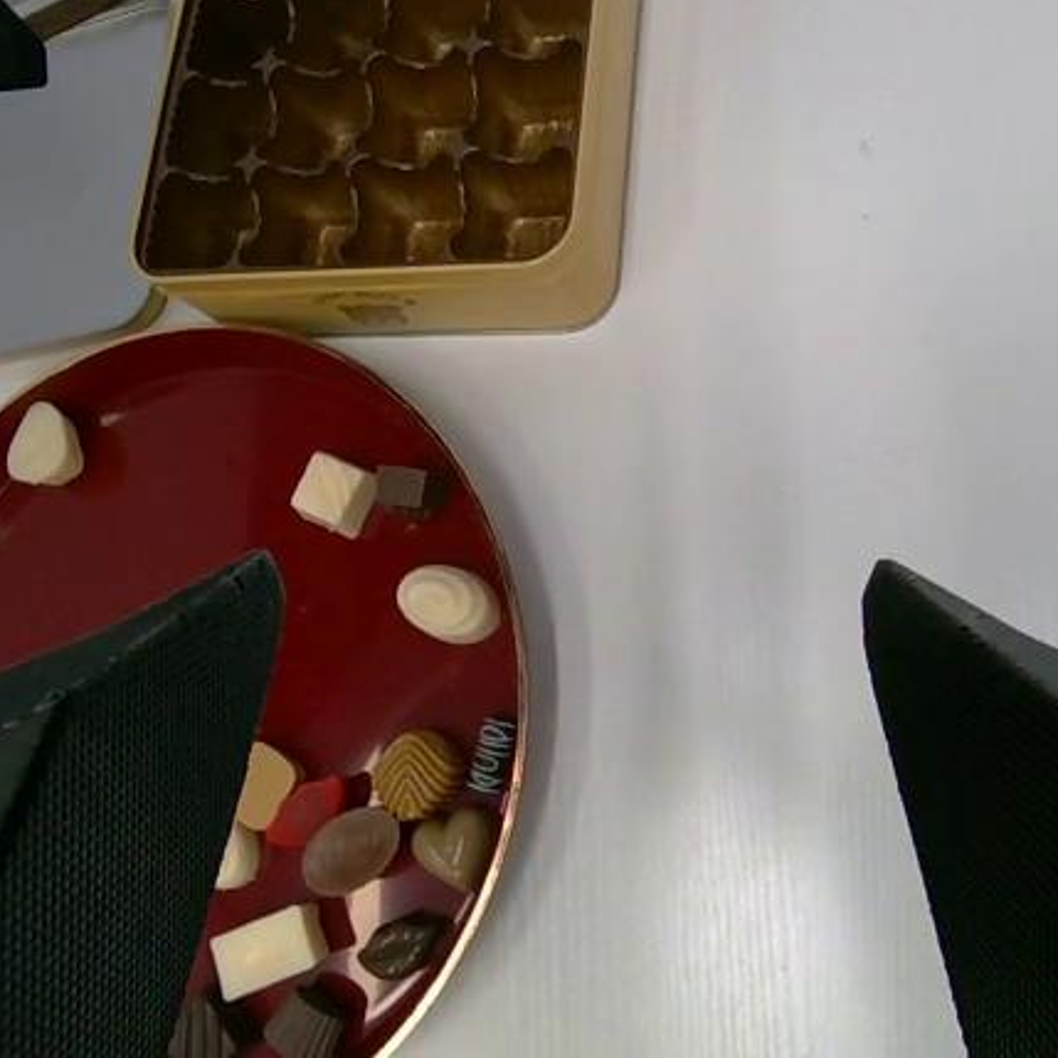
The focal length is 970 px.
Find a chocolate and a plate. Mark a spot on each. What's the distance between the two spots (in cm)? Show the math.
Chocolate: at (403, 945), depth ≈ 32.0 cm
Plate: at (200, 422), depth ≈ 40.6 cm
Offset in the image plane ≈ 20.5 cm
Depth offset = 40.6 − 32.0 = 8.6 cm
Straight-line distance = √(offset in the image plane² + depth offset²) = √(20.5² + 8.6²) = 22.2 cm
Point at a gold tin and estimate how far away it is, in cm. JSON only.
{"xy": [393, 139], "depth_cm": 38.8}
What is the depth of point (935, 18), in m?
0.367
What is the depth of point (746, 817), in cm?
31.6
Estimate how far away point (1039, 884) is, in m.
0.092
